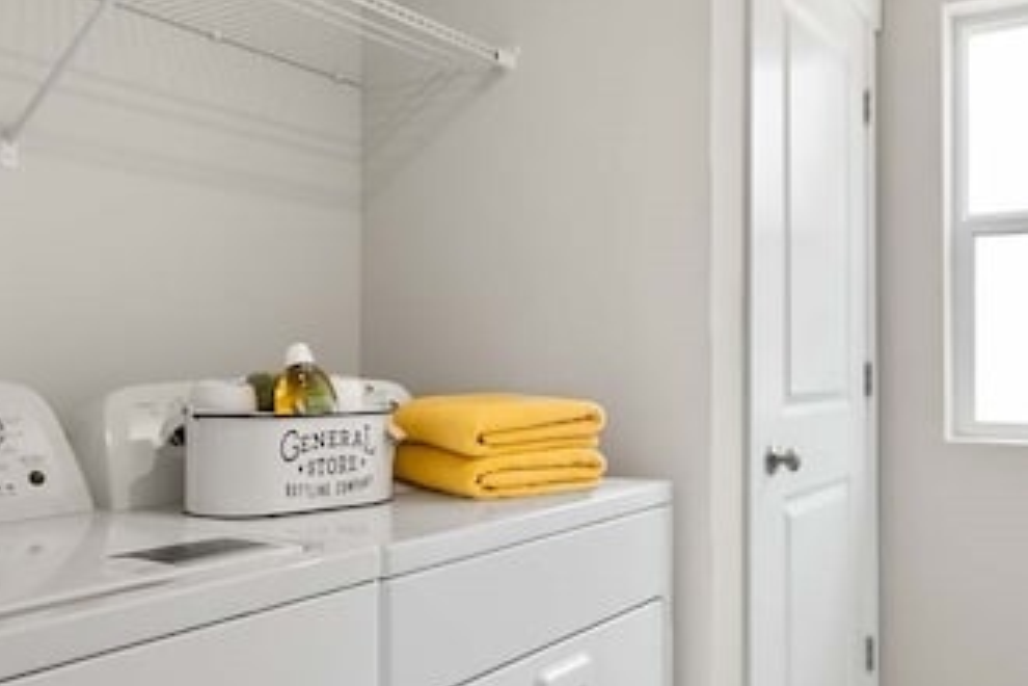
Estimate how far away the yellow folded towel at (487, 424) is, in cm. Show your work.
Edge pixels: (394, 424), (605, 424)
Actual size ≈ 33.7 cm
Apparent size = 605 − 394 = 211 px
Focal length ≈ 990 px
Depth = focal length × actual size ÷ apparent size = 990 × 33.7 ÷ 211 = 158.1 cm
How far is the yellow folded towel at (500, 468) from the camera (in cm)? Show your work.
Edge pixels: (394, 470), (605, 473)
Actual size ≈ 33.7 cm
Apparent size = √((605 − 394)² + (473 − 470)²) = 211 px
Depth = focal length × actual size ÷ apparent size = 990 × 33.7 ÷ 211 = 158.1 cm
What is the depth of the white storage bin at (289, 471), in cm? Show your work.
Edge pixels: (182, 466), (394, 463)
Actual size ≈ 28.5 cm
Apparent size = √((394 − 182)² + (466 − 463)²) = 212 px
Depth = focal length × actual size ÷ apparent size = 990 × 28.5 ÷ 212 = 133.1 cm
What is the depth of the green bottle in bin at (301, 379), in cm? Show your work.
Edge pixels: (302, 342), (302, 415)
Actual size ≈ 10.6 cm
Apparent size = 415 − 342 = 73 px
Depth = focal length × actual size ÷ apparent size = 990 × 10.6 ÷ 73 = 143.8 cm
